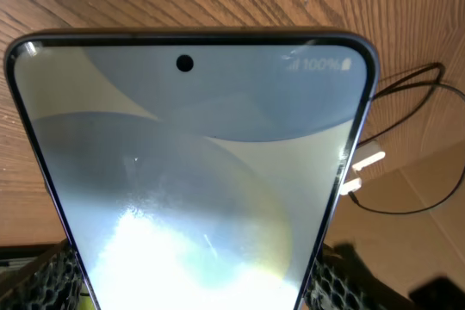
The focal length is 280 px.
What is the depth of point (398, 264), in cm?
76.8
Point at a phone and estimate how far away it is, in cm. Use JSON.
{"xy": [192, 124], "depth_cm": 6.2}
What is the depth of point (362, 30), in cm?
22.7
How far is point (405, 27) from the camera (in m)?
0.241
